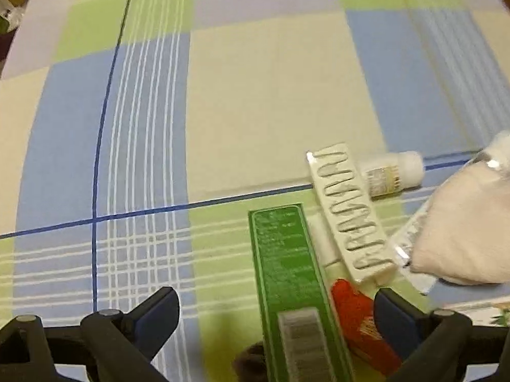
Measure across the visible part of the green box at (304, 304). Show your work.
Physical size ≈ 3.0 cm
Opposite edges: (260, 310), (331, 301)
Apparent size = sqrt((331 - 260)^2 + (310 - 301)^2) = 72 px
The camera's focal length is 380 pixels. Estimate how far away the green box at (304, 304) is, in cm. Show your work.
Depth = focal length * physical size / apparent size = 380 * 3.0 / 72 = 15.8 cm
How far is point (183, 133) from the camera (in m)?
0.282
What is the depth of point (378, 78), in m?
0.299
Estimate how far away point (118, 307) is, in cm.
23.2
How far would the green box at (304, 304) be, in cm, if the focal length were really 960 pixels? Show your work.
Depth = focal length * physical size / apparent size = 960 * 3.0 / 72 = 40.0 cm
